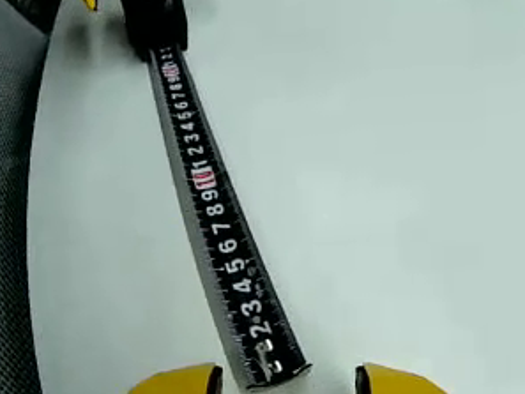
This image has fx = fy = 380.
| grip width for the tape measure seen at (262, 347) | 25 millimeters. |
